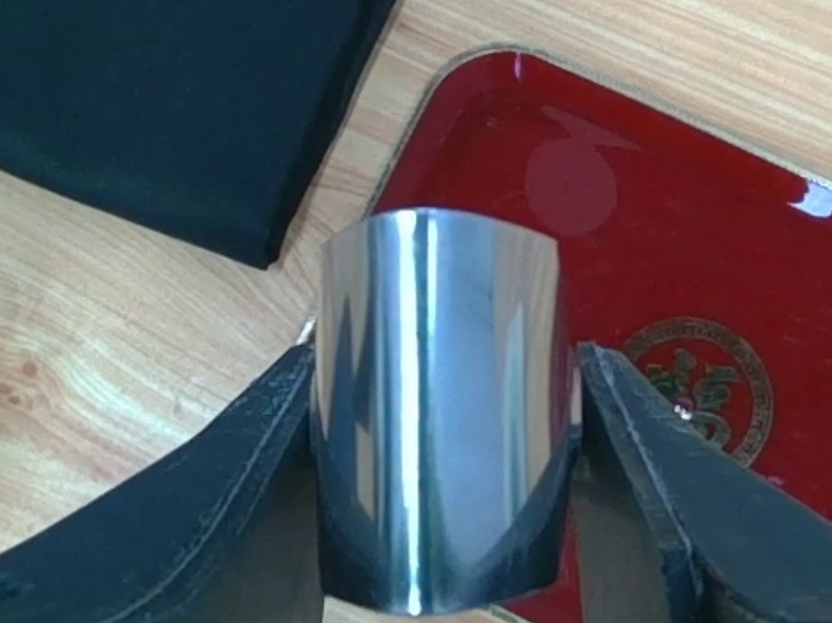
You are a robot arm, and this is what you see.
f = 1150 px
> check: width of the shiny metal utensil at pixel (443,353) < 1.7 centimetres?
nope
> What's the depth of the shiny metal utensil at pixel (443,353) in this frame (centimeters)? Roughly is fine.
about 12 centimetres
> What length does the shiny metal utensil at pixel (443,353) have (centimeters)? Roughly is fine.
about 4 centimetres
